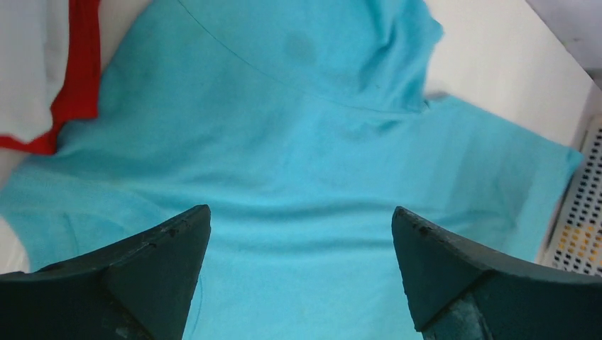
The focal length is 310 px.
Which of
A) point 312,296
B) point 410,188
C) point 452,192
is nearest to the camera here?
point 312,296

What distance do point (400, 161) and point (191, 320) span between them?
0.218 m

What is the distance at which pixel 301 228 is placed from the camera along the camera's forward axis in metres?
0.245

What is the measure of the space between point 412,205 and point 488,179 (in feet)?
0.429

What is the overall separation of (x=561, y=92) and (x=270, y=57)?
1.400ft

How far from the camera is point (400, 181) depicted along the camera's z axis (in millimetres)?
290

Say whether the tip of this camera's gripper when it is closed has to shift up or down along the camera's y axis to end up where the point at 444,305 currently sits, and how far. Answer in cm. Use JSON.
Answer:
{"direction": "down", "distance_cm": 2.2}

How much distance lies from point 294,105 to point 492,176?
0.286 meters

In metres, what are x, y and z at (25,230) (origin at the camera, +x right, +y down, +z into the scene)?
(-0.145, 0.030, 0.158)

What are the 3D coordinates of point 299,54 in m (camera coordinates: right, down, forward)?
(-0.002, -0.083, 0.211)

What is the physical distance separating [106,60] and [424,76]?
0.804 feet

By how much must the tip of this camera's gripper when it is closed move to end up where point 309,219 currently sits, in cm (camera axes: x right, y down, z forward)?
(0.8, 1.9, 9.8)

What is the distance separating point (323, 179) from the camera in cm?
24.5

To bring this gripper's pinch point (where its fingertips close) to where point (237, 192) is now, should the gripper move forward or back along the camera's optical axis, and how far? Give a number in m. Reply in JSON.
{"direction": "forward", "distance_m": 0.062}

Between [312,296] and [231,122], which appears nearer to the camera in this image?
[231,122]

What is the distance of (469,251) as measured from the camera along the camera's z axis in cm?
8.8

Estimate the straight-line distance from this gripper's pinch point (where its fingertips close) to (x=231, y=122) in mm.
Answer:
84

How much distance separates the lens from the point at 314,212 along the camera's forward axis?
24.9cm

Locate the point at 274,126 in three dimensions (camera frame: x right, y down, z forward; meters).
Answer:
(-0.020, -0.033, 0.214)

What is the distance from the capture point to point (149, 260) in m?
0.092

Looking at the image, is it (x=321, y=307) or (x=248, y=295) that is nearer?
(x=248, y=295)

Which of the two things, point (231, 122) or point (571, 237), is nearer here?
point (231, 122)

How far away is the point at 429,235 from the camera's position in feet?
0.341

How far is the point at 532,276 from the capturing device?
63 millimetres

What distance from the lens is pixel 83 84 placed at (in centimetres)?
15.0

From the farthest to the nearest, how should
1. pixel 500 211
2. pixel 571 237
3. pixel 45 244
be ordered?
pixel 571 237 → pixel 500 211 → pixel 45 244

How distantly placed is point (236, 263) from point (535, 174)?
432 millimetres
